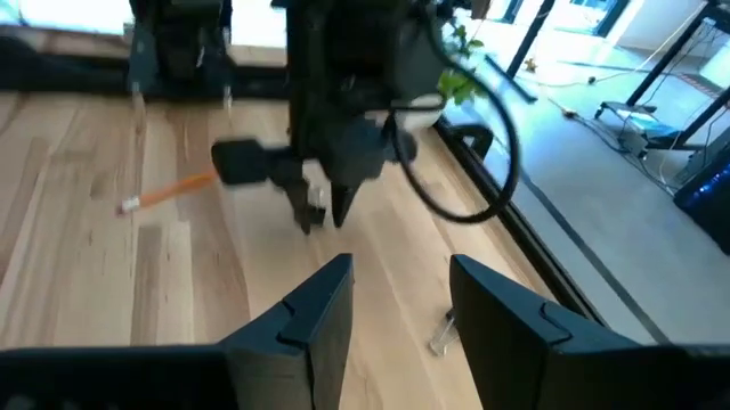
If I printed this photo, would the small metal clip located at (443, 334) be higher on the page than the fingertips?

No.

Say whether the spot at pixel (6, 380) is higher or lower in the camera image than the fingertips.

Lower.

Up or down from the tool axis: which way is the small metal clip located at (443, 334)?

Down.

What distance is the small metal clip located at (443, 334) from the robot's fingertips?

Approximately 10.5 inches.

